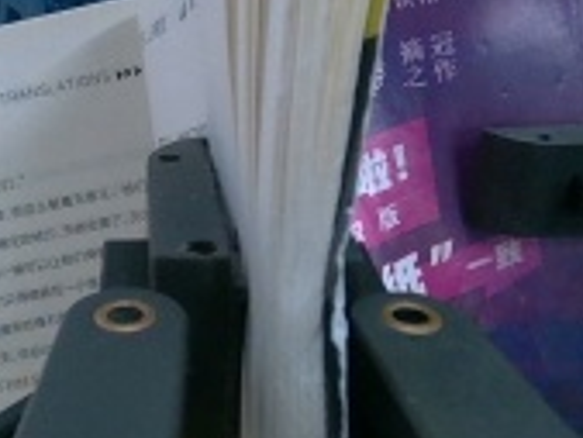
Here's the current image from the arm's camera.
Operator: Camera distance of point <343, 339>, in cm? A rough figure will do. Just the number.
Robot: 7
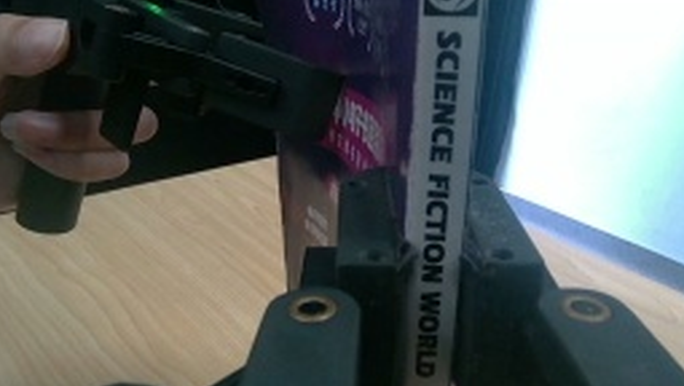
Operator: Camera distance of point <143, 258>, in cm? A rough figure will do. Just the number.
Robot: 47
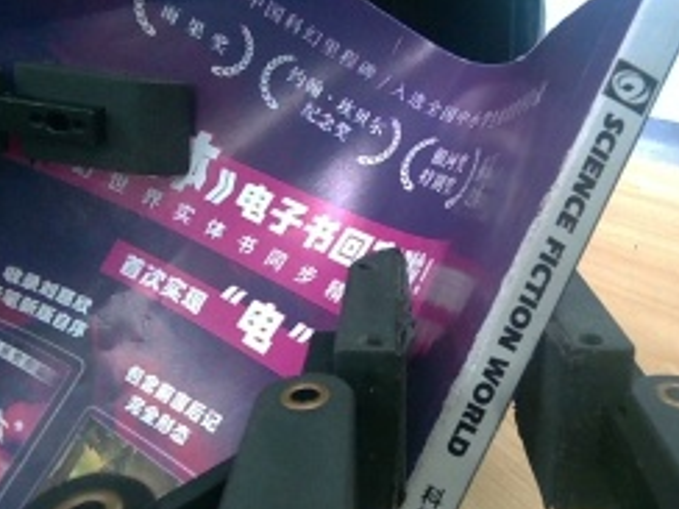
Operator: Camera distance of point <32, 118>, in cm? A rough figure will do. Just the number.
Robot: 15
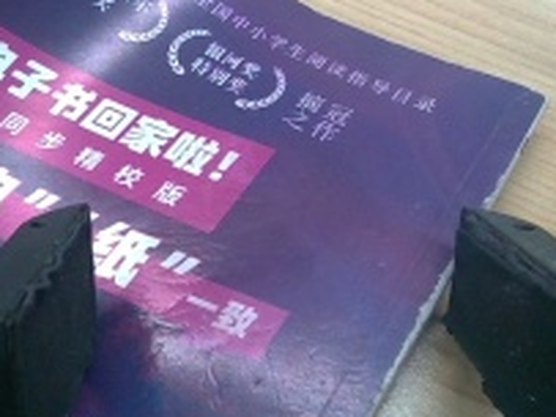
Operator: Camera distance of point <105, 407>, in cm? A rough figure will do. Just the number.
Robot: 9
